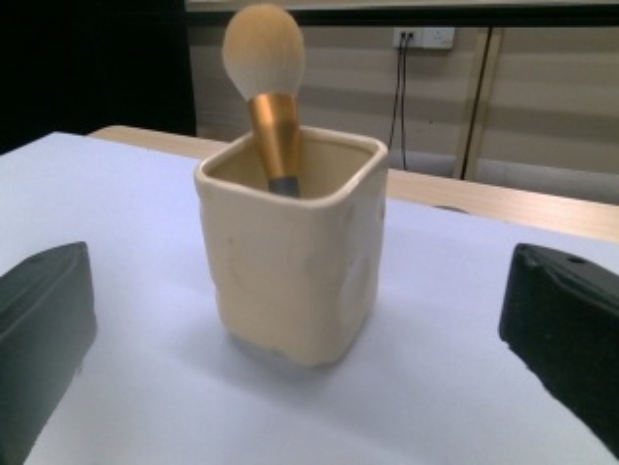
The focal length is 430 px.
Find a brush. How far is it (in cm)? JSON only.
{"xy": [263, 51], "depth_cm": 21.9}
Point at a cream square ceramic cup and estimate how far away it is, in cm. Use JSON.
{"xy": [294, 248], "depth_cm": 18.7}
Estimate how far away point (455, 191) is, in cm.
43.0
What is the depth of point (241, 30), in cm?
22.1
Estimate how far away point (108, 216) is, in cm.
40.2
